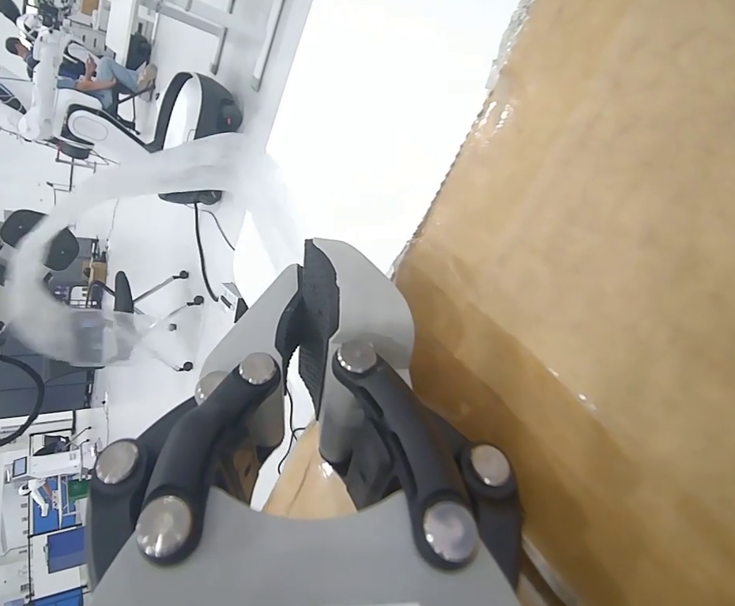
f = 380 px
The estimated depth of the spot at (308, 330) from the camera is 11.5 cm.
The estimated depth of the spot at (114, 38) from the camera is 140.0 cm.
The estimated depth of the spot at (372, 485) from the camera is 8.5 cm.
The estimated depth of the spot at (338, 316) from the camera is 10.0 cm.
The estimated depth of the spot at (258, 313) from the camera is 10.5 cm.
